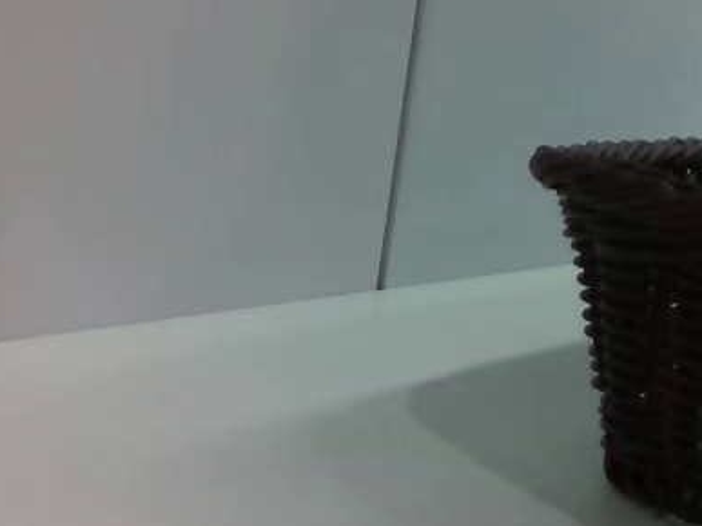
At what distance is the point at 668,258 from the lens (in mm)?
383

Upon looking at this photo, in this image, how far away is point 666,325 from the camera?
1.299ft

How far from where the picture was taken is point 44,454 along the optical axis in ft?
1.387

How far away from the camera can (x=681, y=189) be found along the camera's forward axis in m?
0.377

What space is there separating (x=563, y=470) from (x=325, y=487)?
10.4cm

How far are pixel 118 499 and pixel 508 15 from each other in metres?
0.338

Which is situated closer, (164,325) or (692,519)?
(692,519)

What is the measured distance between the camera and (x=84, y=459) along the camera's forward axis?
422mm

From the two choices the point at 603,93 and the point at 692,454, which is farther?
the point at 603,93

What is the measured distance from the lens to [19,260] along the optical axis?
0.495 m

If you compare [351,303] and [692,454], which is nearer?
[692,454]

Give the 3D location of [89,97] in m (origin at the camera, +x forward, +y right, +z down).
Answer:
(0.483, -0.112, -0.072)

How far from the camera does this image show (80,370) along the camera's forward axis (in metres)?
0.493

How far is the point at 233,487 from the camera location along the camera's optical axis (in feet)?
1.363

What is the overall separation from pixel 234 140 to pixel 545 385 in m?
0.192

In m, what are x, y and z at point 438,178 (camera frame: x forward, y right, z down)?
(0.614, 0.049, -0.047)

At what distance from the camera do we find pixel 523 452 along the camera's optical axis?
46.9 centimetres

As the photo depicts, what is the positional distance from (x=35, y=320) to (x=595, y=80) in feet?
1.144

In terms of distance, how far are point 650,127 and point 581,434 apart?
0.906 ft

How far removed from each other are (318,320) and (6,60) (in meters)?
0.207

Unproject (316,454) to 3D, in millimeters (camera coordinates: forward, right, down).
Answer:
(445, -14, 77)
